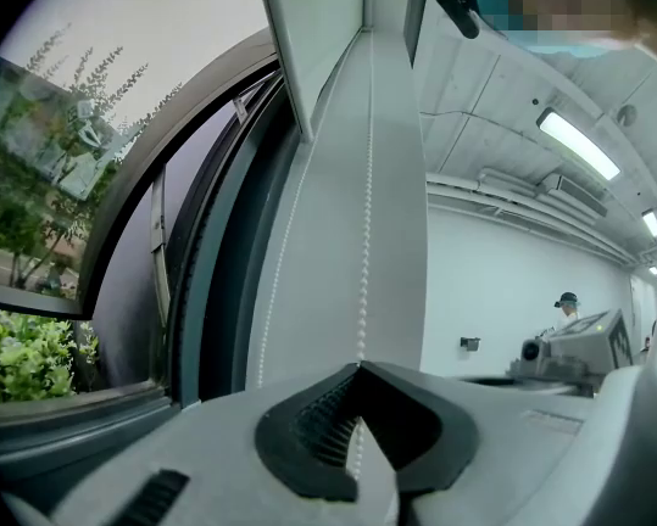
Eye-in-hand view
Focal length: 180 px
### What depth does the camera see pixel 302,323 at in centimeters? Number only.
22.8

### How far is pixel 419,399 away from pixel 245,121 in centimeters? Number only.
38.1

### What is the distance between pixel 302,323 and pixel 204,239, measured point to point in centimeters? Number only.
15.5

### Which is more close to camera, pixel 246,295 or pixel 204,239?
pixel 204,239

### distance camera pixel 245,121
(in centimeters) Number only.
24.8

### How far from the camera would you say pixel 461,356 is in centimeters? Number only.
137.2

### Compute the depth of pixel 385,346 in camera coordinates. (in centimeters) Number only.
20.3

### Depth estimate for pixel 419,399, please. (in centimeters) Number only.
5.5

